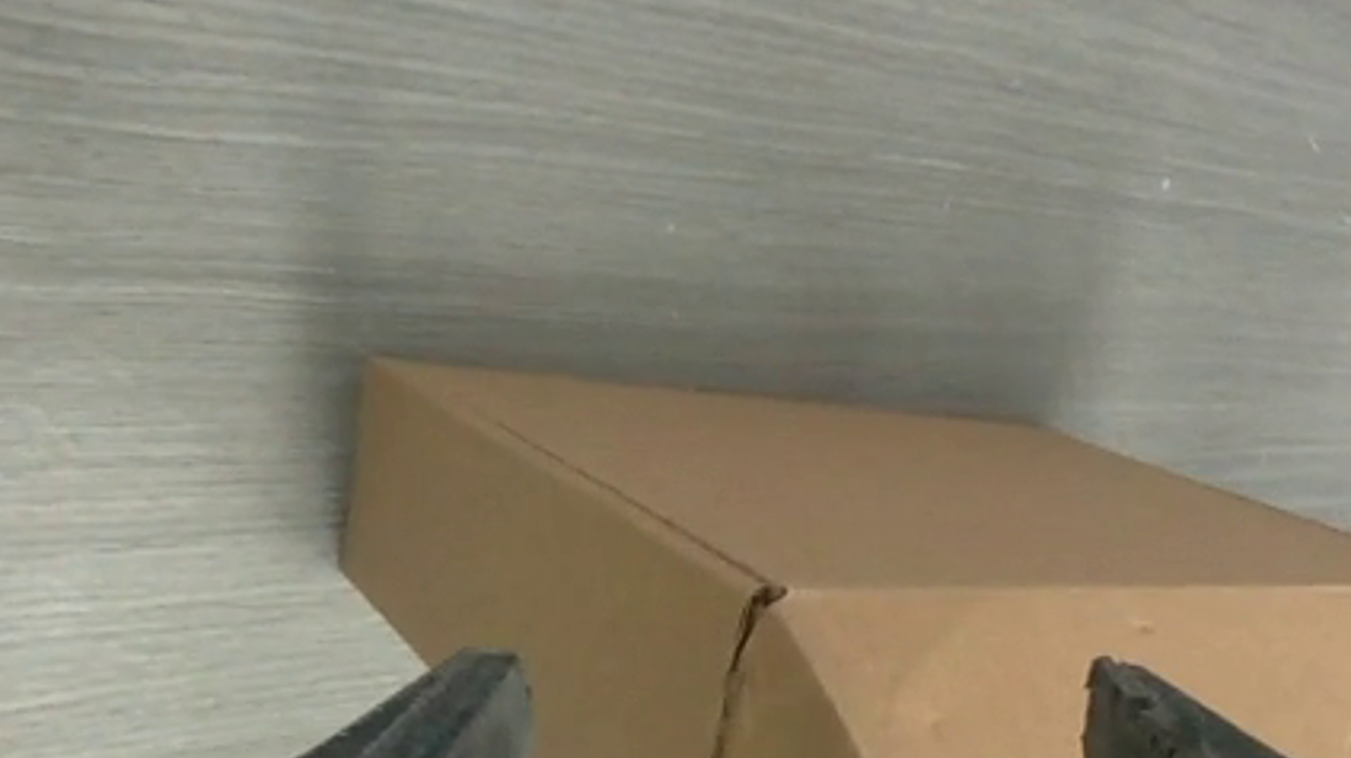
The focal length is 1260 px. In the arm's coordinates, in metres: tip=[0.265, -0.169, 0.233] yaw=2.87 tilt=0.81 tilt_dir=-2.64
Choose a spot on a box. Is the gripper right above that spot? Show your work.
Box: at (810, 629)
Where the gripper would land: (285, 360)
Error right in the image ≈ 0.027 m
Error up in the image ≈ -0.013 m
Image right, in the arm's axes = (cos(yaw), sin(yaw)) = (cos(2.87), sin(2.87)) = (-0.963, 0.268)
Image up, in the arm's axes = (-sin(yaw), cos(yaw)) = (-0.268, -0.963)
Move = error right * image right + error up * image up = 0.027 * (-0.963, 0.268) + (-0.013) * (-0.268, -0.963) = (-0.023, 0.020) m
New position = tip + move = (0.265, -0.169) + (-0.023, 0.020) = (0.242, -0.149) m
Distance to move = sqrt((-0.023)^2 + 0.020^2) = 0.030 m
Lined up (within 0.02 m)? 0.030 >= 0.02, so no
